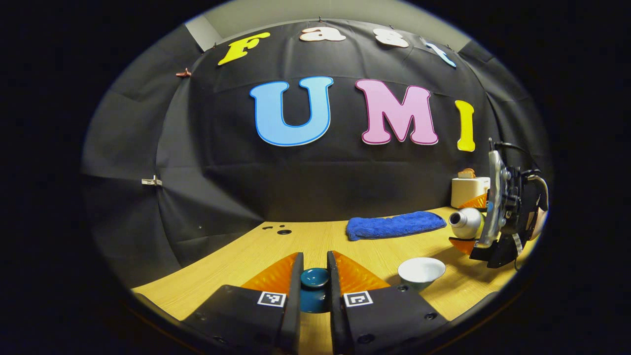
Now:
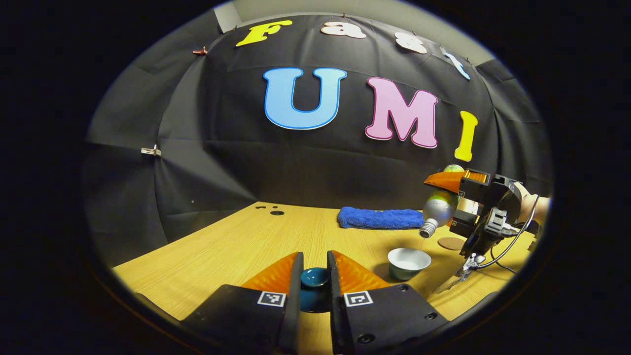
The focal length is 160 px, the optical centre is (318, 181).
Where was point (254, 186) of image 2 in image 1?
[258, 207]
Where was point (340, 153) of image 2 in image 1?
[340, 163]
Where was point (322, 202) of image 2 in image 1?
[329, 216]
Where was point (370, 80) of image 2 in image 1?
[358, 83]
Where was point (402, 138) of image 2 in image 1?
[401, 139]
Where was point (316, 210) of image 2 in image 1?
[324, 225]
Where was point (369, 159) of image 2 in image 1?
[371, 166]
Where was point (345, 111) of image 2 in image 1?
[338, 119]
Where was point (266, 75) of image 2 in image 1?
[252, 92]
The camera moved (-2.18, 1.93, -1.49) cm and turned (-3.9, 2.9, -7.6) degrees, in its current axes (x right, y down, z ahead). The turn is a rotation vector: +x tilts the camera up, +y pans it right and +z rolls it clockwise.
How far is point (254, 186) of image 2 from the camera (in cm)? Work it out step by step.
In image 1: (258, 207)
Lens distortion: small
Corrected for the turn = (258, 207) rotated by (3.9, -2.9, 7.6) degrees = (247, 188)
Parallax in x = 247 - 254 = -7 px, too small to triangulate
Depth by eye ≈ 67.7 cm
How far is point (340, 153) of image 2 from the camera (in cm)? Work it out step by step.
In image 1: (340, 163)
Lens distortion: small
Corrected for the turn = (340, 163) rotated by (3.9, -2.9, 7.6) degrees = (335, 155)
Parallax in x = 335 - 340 = -5 px, too small to triangulate
Depth by eye ≈ 62.5 cm
